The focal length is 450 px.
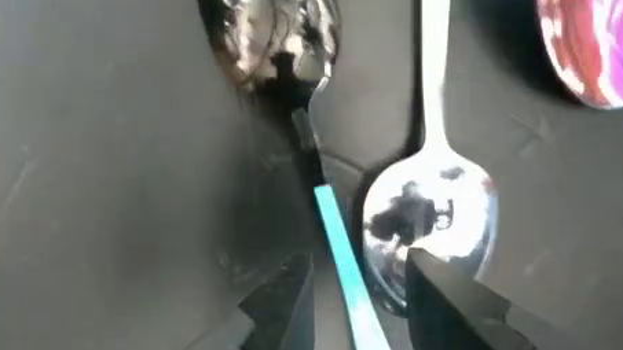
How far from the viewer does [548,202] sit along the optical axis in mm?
133

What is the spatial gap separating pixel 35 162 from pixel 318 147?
0.255ft

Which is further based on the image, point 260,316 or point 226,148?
point 226,148

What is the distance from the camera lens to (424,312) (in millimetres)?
87

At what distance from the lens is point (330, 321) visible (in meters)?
0.131

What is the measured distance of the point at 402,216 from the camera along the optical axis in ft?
0.403

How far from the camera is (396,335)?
0.132 metres

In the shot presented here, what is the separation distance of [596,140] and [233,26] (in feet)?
0.362

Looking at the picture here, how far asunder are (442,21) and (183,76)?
72 mm

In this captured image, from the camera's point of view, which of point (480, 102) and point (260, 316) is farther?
point (480, 102)

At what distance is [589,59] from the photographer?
113 millimetres

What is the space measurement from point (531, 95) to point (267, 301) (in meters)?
0.101

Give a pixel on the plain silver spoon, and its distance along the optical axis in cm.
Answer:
[432,217], 12.3 cm

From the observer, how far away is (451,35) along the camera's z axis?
0.127 metres

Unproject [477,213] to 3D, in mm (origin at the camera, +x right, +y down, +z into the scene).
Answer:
(47, 11, 126)

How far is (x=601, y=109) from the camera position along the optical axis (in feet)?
0.434

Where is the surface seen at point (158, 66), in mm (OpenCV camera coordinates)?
(-41, -29, 122)
